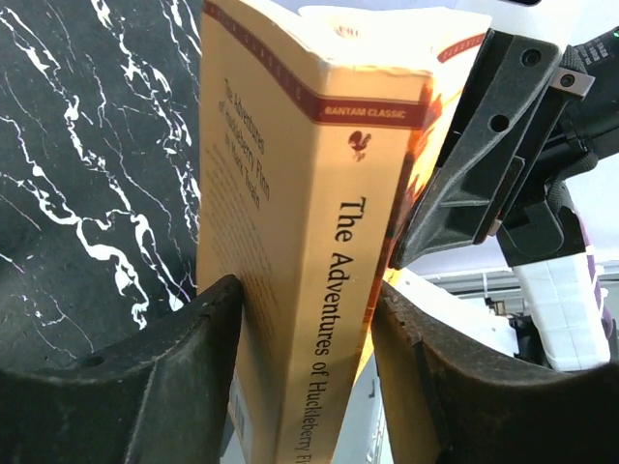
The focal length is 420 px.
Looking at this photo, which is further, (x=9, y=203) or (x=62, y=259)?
(x=62, y=259)

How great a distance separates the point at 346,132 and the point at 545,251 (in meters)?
0.298

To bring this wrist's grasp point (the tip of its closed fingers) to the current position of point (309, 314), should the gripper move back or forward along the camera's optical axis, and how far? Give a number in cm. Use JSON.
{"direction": "back", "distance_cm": 5.2}

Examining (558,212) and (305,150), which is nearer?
(305,150)

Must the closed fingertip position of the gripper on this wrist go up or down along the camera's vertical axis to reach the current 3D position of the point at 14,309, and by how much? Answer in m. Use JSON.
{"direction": "down", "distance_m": 0.027}

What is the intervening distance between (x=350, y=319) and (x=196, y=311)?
1.52 inches

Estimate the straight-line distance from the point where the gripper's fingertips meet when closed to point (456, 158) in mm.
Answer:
89

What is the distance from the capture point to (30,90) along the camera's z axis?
0.278 metres

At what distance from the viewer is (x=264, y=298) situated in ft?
0.376

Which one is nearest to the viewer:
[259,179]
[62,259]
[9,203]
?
[259,179]

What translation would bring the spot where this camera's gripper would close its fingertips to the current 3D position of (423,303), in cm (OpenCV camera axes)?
(11.9, 5.4, 28.1)

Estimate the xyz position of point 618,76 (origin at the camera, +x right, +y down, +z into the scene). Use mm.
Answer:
(177, -89, 237)

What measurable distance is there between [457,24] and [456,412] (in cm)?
10.8

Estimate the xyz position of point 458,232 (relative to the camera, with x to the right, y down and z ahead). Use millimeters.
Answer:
(79, 0, 219)

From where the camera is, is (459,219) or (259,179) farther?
(459,219)

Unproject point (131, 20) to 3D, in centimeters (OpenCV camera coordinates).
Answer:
(-16.1, -19.1, 37.5)

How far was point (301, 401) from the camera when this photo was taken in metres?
0.112

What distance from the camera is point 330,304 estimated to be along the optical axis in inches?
3.81

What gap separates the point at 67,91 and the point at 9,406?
1.075 ft

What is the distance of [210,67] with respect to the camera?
0.131 metres

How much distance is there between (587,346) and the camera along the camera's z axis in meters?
0.404

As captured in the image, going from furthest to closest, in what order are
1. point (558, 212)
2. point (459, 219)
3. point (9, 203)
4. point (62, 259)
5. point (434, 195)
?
point (558, 212) → point (62, 259) → point (9, 203) → point (459, 219) → point (434, 195)

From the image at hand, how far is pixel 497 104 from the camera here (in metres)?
0.185

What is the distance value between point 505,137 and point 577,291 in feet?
0.762

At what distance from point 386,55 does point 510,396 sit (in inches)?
2.10

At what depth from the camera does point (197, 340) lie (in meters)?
0.090

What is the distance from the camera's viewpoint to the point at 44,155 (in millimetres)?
280
